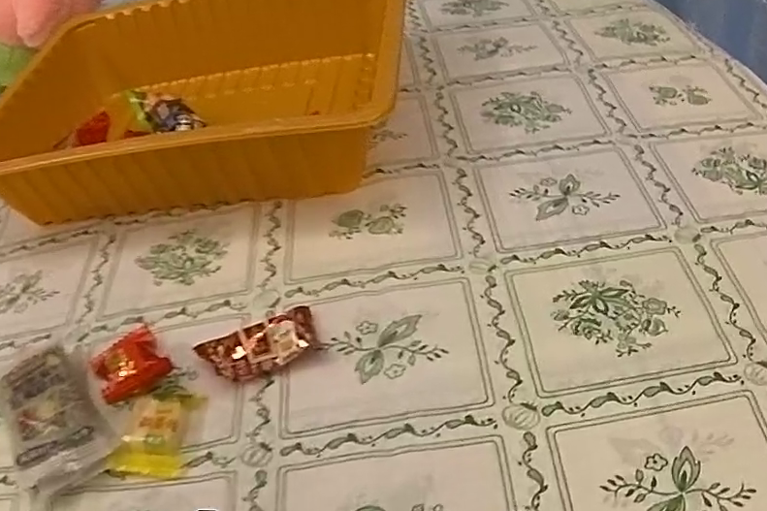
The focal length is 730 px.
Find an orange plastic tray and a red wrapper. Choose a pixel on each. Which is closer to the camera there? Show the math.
Orange plastic tray: pixel (289, 61), depth ~ 49.2 cm
Red wrapper: pixel (256, 350), depth ~ 29.8 cm
Depths: 29.8 < 49.2
Closer to the camera: red wrapper
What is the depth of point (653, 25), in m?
0.46
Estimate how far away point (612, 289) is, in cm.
30.1
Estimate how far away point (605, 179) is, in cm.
35.4
